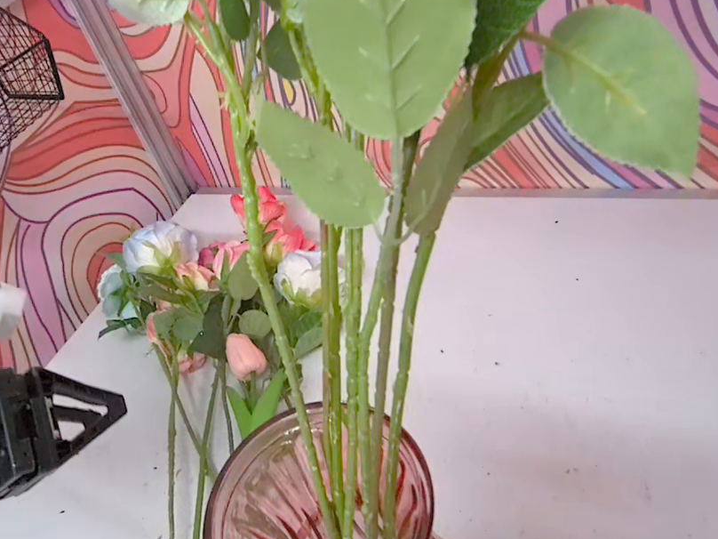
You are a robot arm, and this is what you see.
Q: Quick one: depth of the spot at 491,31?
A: roughly 15.9 cm
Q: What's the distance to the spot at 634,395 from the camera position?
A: roughly 49.4 cm
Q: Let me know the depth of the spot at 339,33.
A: roughly 14.7 cm
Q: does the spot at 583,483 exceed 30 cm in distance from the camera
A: yes
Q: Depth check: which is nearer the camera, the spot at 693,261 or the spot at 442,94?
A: the spot at 442,94
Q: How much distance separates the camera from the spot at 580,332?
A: roughly 55.1 cm
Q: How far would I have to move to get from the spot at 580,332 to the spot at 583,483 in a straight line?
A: roughly 13.5 cm
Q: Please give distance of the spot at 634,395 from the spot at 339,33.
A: roughly 42.8 cm
